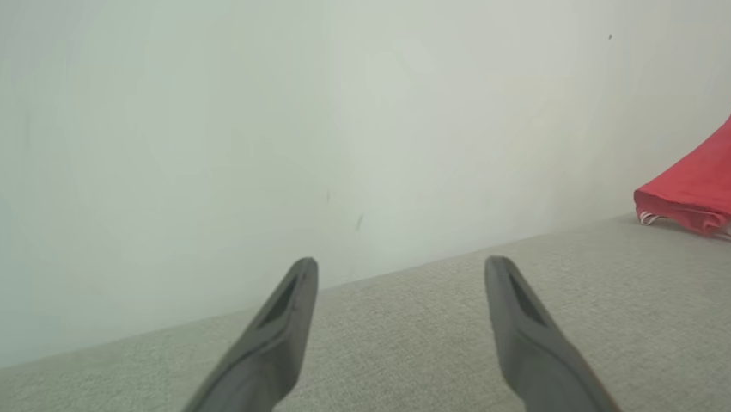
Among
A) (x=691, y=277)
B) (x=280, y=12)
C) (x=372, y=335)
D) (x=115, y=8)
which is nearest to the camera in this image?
(x=372, y=335)

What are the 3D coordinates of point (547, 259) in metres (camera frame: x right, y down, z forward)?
(0.149, 0.043, 0.329)

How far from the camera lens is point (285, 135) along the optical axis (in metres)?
0.433

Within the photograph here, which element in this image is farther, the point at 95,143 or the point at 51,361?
the point at 95,143

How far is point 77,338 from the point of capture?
380mm

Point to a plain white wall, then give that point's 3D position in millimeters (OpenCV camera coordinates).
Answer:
(190,103), at (-156, -90, 392)

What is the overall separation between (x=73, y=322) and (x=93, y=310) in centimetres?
1.9

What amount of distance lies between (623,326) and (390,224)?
31.6 cm

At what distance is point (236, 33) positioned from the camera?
40.0cm

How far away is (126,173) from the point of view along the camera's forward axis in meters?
0.380

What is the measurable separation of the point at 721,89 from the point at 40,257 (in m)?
1.034

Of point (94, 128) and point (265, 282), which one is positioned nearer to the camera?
point (94, 128)

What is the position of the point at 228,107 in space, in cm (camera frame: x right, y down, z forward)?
(-12.6, -9.0, 40.7)

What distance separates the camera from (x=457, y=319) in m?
0.236

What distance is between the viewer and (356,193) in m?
0.479

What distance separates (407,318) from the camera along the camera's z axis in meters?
0.243

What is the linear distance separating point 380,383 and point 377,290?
4.39 inches

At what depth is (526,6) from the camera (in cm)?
53.3
